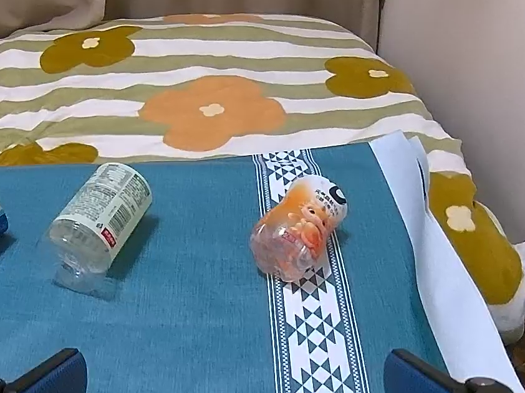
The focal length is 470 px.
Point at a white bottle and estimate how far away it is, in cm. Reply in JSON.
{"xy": [98, 221], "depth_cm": 36.4}
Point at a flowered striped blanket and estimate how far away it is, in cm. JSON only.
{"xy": [181, 86], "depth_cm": 98.8}
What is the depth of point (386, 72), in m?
1.031
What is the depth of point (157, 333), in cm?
36.2
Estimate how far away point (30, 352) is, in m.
0.345
